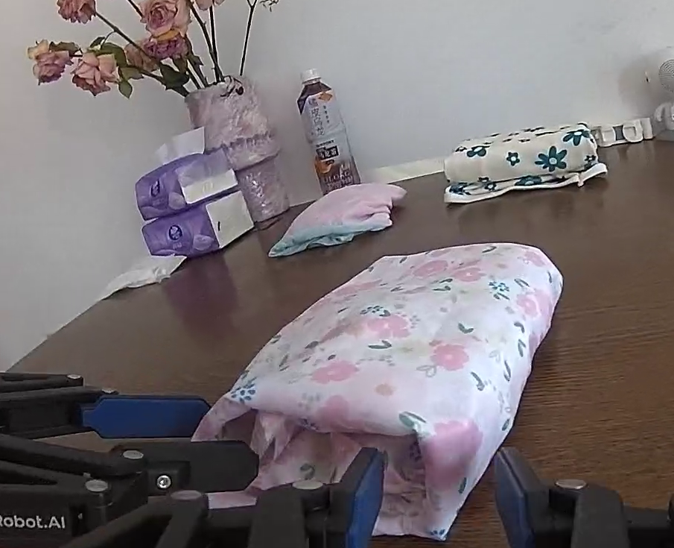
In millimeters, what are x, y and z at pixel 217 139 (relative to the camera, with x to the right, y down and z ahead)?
(-193, -212, 854)

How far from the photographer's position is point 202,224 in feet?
2.54

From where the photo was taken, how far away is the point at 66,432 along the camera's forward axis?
0.21 metres

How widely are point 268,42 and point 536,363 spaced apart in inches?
31.77

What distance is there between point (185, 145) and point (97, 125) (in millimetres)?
463

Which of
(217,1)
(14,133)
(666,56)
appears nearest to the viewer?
(666,56)

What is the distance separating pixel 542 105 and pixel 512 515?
78.6 centimetres

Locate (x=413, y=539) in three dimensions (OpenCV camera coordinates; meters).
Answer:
(0.024, 0.092, 0.176)

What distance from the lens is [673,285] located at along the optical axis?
28.1 centimetres

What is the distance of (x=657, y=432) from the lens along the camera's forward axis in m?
0.18

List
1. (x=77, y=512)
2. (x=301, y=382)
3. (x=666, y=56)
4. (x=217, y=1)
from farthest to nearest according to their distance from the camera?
(x=217, y=1)
(x=666, y=56)
(x=301, y=382)
(x=77, y=512)

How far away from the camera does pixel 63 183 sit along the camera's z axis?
1.22 m

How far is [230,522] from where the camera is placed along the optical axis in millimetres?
87

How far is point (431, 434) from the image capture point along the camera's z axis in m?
0.14

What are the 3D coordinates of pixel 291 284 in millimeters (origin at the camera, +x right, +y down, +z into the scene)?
(-43, 9, 521)

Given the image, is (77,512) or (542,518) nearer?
(542,518)

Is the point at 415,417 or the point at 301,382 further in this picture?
the point at 301,382

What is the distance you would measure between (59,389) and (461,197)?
48.8 centimetres

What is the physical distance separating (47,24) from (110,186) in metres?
0.44

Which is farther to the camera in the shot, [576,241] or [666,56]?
[666,56]

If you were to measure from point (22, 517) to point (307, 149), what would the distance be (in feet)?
2.78

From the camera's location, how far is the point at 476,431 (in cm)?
14.8

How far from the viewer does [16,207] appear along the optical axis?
1.33 meters
